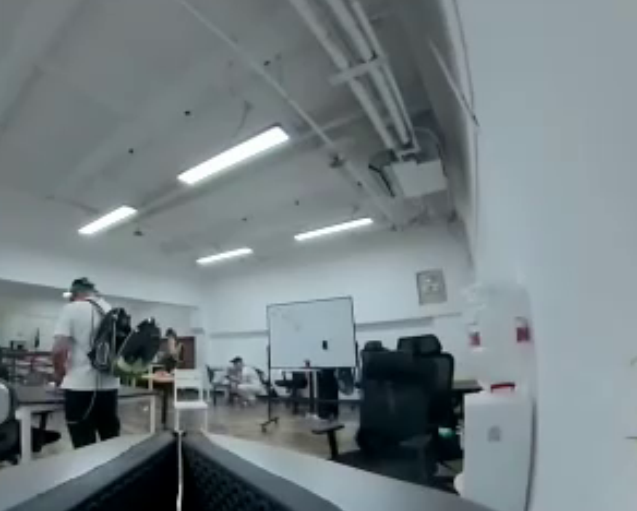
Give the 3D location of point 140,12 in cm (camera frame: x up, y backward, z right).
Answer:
(152.6, -156.7, -94.6)

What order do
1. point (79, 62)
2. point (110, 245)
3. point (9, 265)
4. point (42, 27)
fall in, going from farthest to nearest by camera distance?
point (110, 245) → point (9, 265) → point (79, 62) → point (42, 27)

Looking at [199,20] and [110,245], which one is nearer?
[199,20]

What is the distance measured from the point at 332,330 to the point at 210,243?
7.558 feet

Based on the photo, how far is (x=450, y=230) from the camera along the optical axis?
3.931 meters

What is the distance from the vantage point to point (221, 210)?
3902 mm

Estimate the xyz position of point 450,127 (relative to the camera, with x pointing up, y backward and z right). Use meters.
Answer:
(1.021, -2.752, 1.114)

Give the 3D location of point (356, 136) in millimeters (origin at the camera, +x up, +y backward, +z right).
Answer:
(1045, -2996, 370)

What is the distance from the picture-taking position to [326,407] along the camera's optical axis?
3.516m

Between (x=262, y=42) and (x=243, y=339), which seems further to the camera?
(x=243, y=339)

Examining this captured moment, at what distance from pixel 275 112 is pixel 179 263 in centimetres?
261.6

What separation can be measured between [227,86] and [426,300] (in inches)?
118.23

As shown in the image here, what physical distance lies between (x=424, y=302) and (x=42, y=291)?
457.4cm

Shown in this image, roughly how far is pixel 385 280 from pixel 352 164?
4.886 ft

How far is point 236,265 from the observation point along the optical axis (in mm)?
4550

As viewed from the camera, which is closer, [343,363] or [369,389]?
[369,389]

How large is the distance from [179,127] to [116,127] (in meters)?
0.563

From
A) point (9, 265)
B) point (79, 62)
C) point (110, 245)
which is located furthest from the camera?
point (110, 245)

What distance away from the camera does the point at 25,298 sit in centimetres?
301.2

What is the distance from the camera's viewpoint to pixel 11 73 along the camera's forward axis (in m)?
1.540

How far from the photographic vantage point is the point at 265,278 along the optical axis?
445.1cm

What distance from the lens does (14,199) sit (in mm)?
2748

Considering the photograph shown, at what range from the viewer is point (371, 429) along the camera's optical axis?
1.596 meters
